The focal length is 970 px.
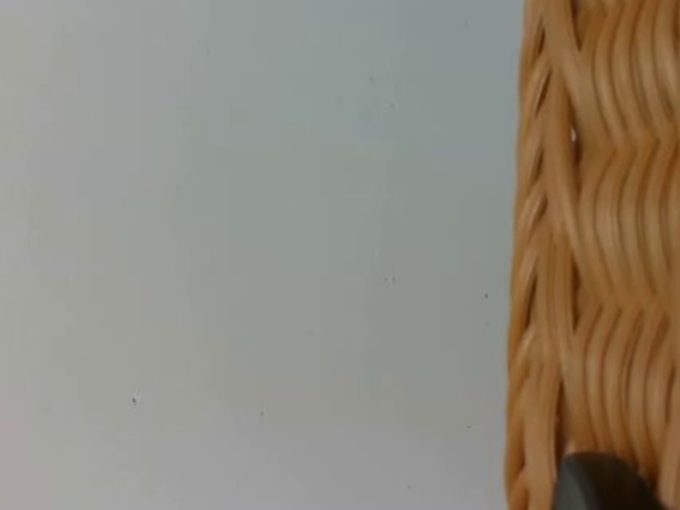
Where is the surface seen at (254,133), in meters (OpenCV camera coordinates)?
(-0.025, -0.036, 0.286)

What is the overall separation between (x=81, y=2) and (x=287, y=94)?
0.06 metres

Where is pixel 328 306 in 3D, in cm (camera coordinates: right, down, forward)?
(-0.3, 1.5, 28.5)

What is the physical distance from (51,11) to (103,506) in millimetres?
135

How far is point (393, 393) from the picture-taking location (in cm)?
28.8

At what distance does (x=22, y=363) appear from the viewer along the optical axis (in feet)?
0.82

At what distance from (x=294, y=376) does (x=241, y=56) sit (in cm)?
9.6

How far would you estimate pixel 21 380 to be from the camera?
0.820 feet

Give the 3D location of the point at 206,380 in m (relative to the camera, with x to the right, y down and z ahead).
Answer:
(-0.037, 0.035, 0.268)

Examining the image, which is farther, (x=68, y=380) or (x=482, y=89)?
(x=482, y=89)

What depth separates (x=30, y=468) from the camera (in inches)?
9.73

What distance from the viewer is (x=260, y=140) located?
0.938ft

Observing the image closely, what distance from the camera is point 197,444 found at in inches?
10.39

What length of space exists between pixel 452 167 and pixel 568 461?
7.87 inches

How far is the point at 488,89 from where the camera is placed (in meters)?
0.32

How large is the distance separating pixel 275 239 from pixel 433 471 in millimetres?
83

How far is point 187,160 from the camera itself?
0.907 ft

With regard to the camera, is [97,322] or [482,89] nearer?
[97,322]

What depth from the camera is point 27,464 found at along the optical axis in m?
0.25

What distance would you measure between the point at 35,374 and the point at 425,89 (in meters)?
0.15
